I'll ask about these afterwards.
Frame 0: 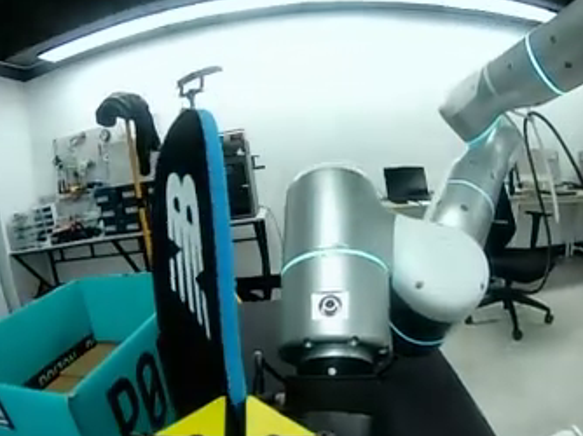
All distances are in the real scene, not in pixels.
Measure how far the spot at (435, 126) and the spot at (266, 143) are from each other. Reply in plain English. Approximately 4.8 ft.
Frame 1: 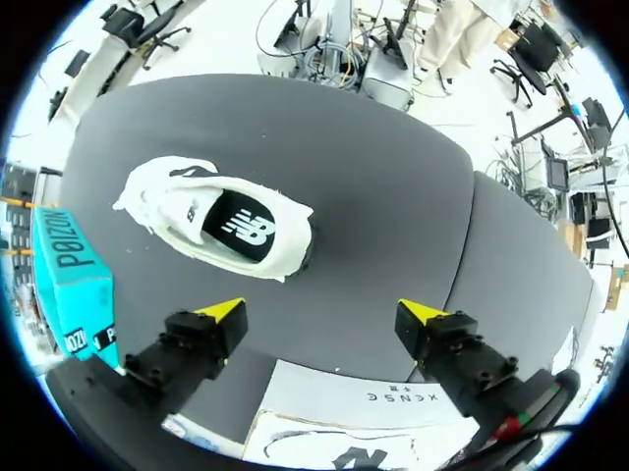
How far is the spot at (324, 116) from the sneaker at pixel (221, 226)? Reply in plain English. Estimated: 0.6 ft.
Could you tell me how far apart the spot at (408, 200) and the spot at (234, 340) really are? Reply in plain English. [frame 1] Looks like 0.8 ft.
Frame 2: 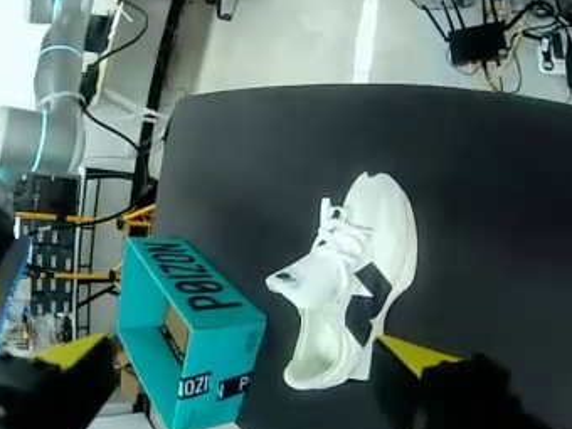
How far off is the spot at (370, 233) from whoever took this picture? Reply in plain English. It's about 1.3 ft away.
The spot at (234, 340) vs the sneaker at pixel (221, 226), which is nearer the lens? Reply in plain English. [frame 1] The spot at (234, 340), it seems.
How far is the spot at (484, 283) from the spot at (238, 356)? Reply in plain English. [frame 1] roughly 1.3 ft
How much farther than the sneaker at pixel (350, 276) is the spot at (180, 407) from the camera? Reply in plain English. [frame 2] Roughly 0.5 ft farther from the camera.
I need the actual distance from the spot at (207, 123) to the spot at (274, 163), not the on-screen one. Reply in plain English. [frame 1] Roughly 0.5 ft in a straight line.
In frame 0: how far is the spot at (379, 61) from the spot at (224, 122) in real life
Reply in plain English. My estimate is 4.7 ft.
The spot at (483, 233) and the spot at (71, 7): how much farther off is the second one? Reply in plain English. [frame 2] 0.3 ft farther.
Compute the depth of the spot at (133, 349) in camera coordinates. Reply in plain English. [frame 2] About 2.6 ft.
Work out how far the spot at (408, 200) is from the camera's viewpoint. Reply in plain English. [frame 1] Estimated at 0.8 ft.
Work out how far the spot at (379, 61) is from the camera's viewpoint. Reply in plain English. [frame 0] It's roughly 9.5 ft from the lens.
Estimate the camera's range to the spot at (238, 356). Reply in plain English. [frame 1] The spot at (238, 356) sits about 0.8 ft away.
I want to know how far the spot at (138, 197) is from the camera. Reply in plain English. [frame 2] It's about 10.6 ft away.
